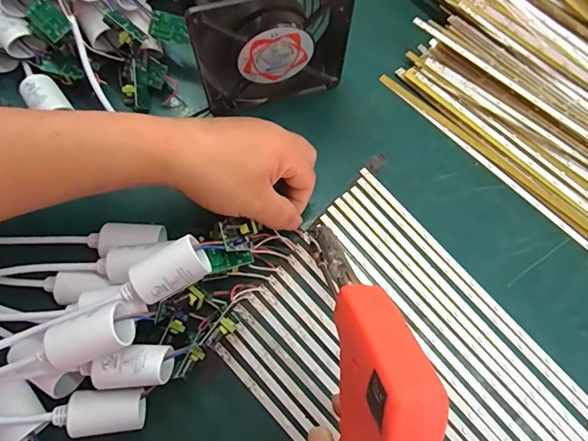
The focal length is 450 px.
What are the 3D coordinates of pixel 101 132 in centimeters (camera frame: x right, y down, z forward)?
(-11.2, -5.2, 26.3)

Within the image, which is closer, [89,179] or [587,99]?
[89,179]

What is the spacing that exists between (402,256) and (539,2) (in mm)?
277

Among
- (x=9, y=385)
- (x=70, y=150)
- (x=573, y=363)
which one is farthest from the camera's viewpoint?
(x=573, y=363)

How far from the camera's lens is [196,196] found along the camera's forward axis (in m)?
0.29

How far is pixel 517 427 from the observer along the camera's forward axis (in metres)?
0.32

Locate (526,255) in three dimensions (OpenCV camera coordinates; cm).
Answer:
(18.8, 2.8, 35.7)

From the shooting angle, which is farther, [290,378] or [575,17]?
[575,17]

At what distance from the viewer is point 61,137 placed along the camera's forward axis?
0.849 feet

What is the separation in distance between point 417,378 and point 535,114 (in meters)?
0.30

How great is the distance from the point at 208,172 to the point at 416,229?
0.589 feet

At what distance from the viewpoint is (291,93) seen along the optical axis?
1.318 ft

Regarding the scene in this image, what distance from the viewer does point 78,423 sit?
28.8cm

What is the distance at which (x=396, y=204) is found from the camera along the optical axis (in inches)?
14.54

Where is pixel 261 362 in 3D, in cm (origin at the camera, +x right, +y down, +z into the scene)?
(-2.3, 10.2, 32.6)

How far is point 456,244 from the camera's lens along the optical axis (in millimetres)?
358

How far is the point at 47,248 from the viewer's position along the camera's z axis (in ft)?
1.09

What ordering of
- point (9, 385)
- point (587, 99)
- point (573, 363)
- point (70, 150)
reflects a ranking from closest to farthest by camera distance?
point (70, 150)
point (9, 385)
point (573, 363)
point (587, 99)

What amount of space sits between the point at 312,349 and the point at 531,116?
10.73 inches

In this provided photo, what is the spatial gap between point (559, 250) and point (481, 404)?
14.1 cm

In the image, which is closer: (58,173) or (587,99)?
(58,173)

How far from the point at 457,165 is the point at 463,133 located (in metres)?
0.03

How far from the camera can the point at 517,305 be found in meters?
0.34
